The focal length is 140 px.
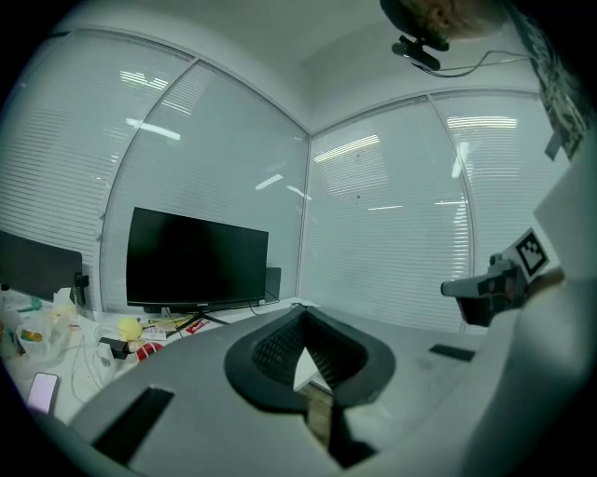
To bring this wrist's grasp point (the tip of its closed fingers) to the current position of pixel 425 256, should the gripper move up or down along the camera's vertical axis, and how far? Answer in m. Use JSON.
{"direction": "down", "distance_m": 0.048}

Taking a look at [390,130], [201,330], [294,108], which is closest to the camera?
[201,330]

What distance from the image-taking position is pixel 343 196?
3.316ft

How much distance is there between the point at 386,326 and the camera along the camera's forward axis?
0.636m

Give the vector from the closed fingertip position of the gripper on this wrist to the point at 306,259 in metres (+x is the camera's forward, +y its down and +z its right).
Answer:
(1.060, 0.126, 0.041)

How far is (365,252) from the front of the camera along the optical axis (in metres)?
0.854

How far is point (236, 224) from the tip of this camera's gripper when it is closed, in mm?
808

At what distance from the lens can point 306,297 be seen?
1.110 m

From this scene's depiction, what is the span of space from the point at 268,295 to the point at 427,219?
1094 mm

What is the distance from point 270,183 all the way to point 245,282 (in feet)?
2.310

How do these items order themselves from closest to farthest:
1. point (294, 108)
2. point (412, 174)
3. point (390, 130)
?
1. point (412, 174)
2. point (390, 130)
3. point (294, 108)

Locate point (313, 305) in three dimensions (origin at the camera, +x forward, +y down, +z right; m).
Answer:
(0.976, 0.495, 0.098)

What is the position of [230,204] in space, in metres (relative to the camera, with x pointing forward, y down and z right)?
(0.774, -0.200, -0.413)

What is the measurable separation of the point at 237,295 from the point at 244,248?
233mm

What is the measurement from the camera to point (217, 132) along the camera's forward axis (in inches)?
26.64

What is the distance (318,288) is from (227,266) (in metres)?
0.706

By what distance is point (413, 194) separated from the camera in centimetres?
69.0

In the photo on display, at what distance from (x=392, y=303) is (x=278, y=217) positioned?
94.9 centimetres

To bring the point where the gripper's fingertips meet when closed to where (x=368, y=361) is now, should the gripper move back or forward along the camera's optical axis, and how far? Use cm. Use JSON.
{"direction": "back", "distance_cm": 6.8}

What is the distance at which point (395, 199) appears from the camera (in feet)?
2.508

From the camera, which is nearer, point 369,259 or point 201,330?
point 201,330

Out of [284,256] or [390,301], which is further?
[284,256]

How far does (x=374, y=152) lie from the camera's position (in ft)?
2.869

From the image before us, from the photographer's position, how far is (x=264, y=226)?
0.950 meters

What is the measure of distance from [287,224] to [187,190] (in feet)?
2.373

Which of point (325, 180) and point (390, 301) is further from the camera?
point (325, 180)

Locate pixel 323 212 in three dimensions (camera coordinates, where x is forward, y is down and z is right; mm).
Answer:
(1119, -205, 183)
